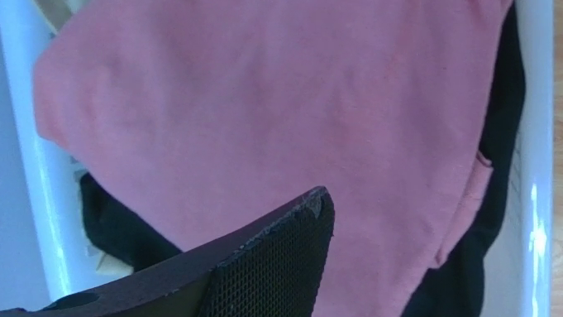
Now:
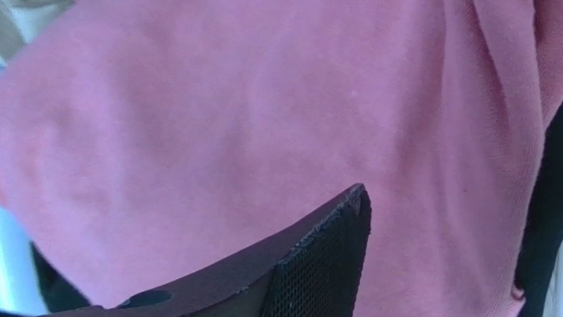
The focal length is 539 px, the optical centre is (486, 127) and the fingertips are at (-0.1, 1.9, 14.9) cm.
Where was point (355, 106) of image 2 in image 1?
[349, 33]
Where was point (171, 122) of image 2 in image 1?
[203, 60]
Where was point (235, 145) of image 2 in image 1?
[255, 72]
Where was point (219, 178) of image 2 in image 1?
[244, 97]
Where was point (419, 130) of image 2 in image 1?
[399, 45]
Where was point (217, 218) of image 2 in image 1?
[244, 125]
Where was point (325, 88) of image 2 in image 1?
[326, 23]
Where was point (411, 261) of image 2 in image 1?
[393, 146]
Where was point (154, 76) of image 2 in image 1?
[186, 28]
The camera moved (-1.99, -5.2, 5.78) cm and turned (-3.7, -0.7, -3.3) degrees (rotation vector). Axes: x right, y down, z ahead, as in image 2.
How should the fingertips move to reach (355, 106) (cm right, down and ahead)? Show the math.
In image 1: (349, 33)
Lens distortion: small
Without the rotation = (349, 33) rotated by (3.7, 0.7, 3.3) degrees = (361, -11)
Parallax in y = -11 − 106 = -117 px
Pixels from centre = -11 − 127 = -138 px
Depth = (focal length × move down − pixels from centre × move ahead) ÷ parallax = (539 × (-5.2) − (-138) × 5.78) ÷ (-117) = (-2802.8 − (-797.64)) ÷ (-117) = -2005.16 ÷ (-117) = 17.1 cm
Right of the camera = (x − centre x) × depth ÷ focal length = (355 − 486) × 17.1 ÷ 539 = -4.2 cm
Down from the camera = (y − centre y) × depth ÷ focal length = (106 − 127) × 17.1 ÷ 539 = -0.7 cm
Offset = (right, down, depth) − fingertips = (-4.2, -0.7, 17.1) − (-0.1, 1.9, 14.9) = (-4.1, -2.6, 2.2) cm
Would closing now pinch that exact spot? no
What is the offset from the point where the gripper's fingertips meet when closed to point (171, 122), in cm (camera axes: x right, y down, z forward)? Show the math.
In image 1: (203, 60)
Lens distortion: small
Without the rotation = (203, 60) rotated by (3.7, 0.7, 3.3) degrees = (214, 9)
Parallax in y = 9 − 122 = -113 px
Pixels from centre = 9 − 127 = -118 px
Depth = (focal length × move down − pixels from centre × move ahead) ÷ parallax = (539 × (-5.2) − (-118) × 5.78) ÷ (-113) = (-2802.8 − (-682.04)) ÷ (-113) = -2120.76 ÷ (-113) = 18.8 cm
Right of the camera = (x − centre x) × depth ÷ focal length = (171 − 486) × 18.8 ÷ 539 = -11.0 cm
Down from the camera = (y − centre y) × depth ÷ focal length = (122 − 127) × 18.8 ÷ 539 = -0.2 cm
Offset = (right, down, depth) − fingertips = (-11.0, -0.2, 18.8) − (-0.1, 1.9, 14.9) = (-10.9, -2.1, 3.9) cm
Would closing now pinch that exact spot? no
